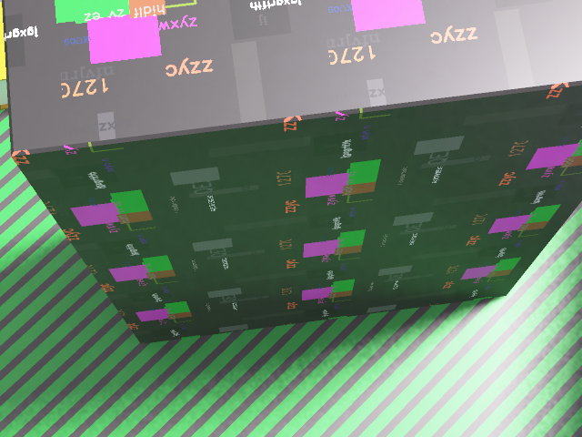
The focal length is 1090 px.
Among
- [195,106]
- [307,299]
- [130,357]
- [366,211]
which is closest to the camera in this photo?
[195,106]

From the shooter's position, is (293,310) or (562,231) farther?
(562,231)

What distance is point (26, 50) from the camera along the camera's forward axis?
25.2 centimetres

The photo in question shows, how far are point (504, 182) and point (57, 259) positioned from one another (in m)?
0.225

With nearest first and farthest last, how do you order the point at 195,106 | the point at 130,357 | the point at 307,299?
the point at 195,106, the point at 307,299, the point at 130,357

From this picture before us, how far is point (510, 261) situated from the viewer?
0.404 metres

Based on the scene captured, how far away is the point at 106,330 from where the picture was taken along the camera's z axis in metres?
0.458

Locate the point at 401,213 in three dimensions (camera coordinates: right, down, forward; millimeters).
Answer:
(33, -2, 327)

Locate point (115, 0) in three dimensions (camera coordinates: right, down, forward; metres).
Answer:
(-0.041, -0.051, 0.256)

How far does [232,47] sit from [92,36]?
0.107 ft

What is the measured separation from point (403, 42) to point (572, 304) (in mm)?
240

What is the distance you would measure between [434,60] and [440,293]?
0.661ft

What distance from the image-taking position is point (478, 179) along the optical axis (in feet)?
1.005

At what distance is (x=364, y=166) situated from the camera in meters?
0.283

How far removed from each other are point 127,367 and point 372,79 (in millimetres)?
239

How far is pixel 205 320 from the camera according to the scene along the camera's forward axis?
16.92 inches

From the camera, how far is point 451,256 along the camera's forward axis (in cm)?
38.4

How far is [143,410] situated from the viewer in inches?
17.62

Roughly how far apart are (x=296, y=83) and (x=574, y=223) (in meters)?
0.254

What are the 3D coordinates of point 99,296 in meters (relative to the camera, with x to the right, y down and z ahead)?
(-0.081, 0.033, 0.462)

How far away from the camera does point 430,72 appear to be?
250mm

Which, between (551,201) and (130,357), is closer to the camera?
(551,201)

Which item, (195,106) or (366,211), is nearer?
(195,106)
